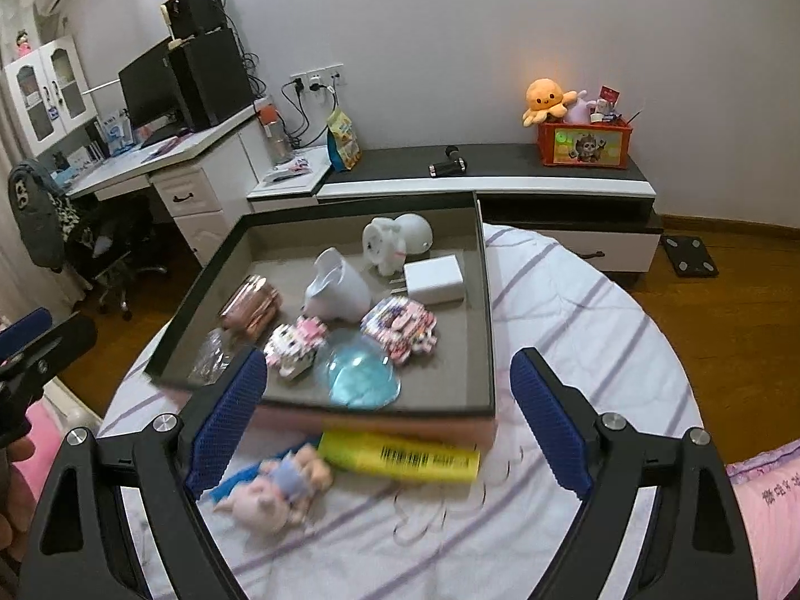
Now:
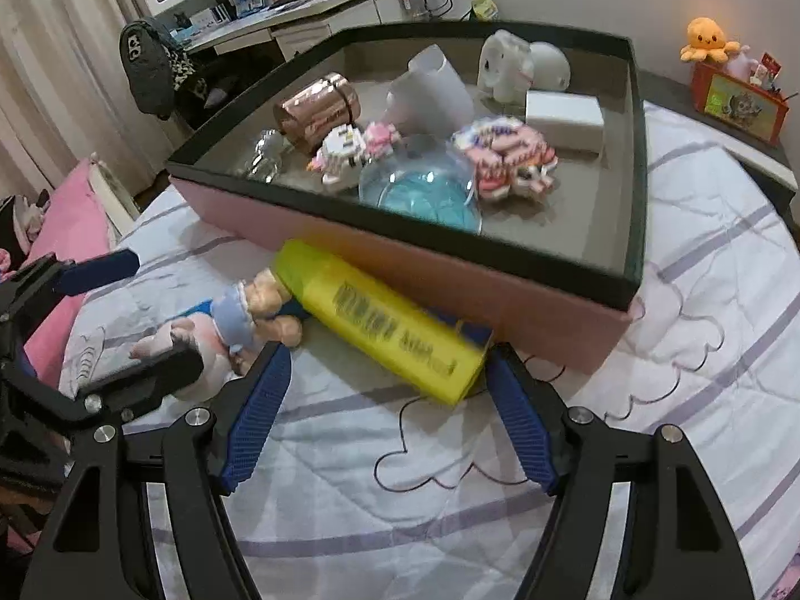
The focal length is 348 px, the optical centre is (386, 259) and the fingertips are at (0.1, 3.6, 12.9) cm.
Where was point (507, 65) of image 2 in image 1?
[386, 248]
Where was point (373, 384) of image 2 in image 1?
[372, 492]
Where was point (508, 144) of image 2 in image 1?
[403, 324]
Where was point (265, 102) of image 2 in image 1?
[200, 302]
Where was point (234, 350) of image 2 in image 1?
[292, 498]
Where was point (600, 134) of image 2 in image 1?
[461, 286]
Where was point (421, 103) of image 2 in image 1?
[336, 304]
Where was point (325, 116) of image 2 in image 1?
[259, 313]
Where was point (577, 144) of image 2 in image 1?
[447, 298]
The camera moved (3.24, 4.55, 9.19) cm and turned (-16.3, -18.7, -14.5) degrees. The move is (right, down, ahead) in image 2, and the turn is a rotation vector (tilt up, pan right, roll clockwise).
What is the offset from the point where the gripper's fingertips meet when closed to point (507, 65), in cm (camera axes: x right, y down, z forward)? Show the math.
Match in image 1: (386, 248)
Lens distortion: too large to triangulate
Depth by eye ≈ 19.5 cm
Right of the camera ≈ 8.0 cm
Down from the camera ≈ -12.9 cm
Offset = (right, down, depth) − fingertips = (8.0, -12.9, 19.5) − (0.1, 3.6, 12.9) = (7.9, -16.5, 6.6) cm
Between the fingers? no
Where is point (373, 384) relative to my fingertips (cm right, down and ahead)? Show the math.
Match in image 1: (372, 492)
Lens distortion: too large to triangulate
Depth by eye ≈ 13.4 cm
Right of the camera ≈ -0.5 cm
Down from the camera ≈ 5.0 cm
Offset = (right, down, depth) − fingertips = (-0.5, 5.0, 13.4) − (0.1, 3.6, 12.9) = (-0.6, 1.4, 0.5) cm
Between the fingers? maybe
